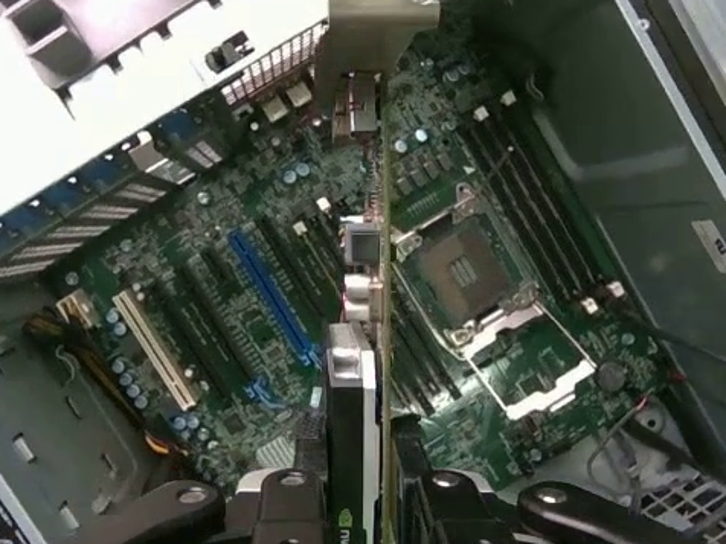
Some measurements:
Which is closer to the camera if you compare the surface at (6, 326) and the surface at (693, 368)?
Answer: The surface at (6, 326)
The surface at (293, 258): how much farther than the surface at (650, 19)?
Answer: 13.5 centimeters
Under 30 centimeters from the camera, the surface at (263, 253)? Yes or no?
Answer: No
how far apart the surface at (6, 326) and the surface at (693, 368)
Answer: 41.5 centimeters
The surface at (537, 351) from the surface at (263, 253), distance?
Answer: 19.6 centimeters
